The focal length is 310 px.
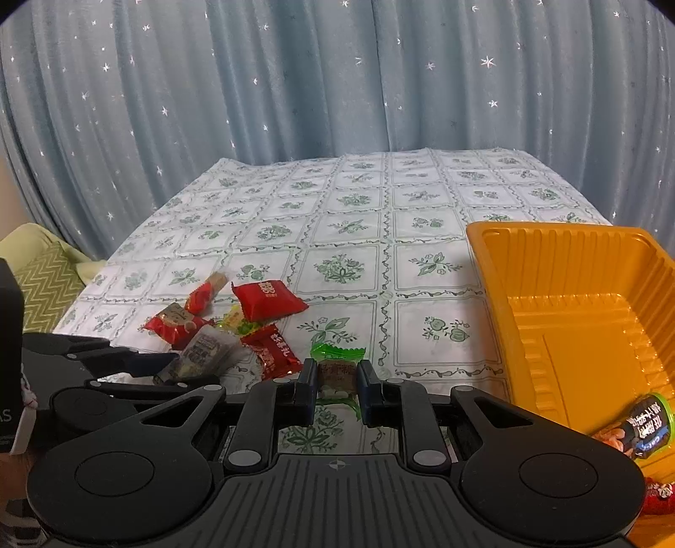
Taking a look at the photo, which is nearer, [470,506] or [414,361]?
[470,506]

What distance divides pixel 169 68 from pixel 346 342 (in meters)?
0.845

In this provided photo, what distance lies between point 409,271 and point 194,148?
751 millimetres

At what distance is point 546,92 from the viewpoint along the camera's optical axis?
552 millimetres

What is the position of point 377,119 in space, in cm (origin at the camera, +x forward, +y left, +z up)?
(64.3, -9.5, 39.2)

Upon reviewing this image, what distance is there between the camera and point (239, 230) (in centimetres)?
44.5

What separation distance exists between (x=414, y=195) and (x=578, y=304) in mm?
290

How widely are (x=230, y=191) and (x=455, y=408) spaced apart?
629mm

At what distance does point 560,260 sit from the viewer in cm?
23.6

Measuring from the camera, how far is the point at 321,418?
8.21 inches

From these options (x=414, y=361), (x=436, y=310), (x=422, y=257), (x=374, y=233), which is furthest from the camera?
(x=374, y=233)

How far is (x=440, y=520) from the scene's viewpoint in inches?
1.56

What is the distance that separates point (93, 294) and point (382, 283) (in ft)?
1.447

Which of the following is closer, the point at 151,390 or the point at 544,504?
the point at 544,504

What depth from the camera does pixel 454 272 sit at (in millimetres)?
303

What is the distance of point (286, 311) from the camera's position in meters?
0.293

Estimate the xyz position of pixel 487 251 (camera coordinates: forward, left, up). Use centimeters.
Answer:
(21.9, -11.4, 3.1)

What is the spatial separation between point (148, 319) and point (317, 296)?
0.206 m

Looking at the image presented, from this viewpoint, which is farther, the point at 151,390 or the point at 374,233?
the point at 374,233

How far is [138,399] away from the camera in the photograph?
0.147 meters

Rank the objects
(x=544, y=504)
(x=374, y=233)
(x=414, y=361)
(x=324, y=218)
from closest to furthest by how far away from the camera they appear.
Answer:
(x=544, y=504)
(x=414, y=361)
(x=374, y=233)
(x=324, y=218)

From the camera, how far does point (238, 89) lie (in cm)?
65.2

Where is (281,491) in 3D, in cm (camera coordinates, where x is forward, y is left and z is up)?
(4.7, 1.0, -3.5)
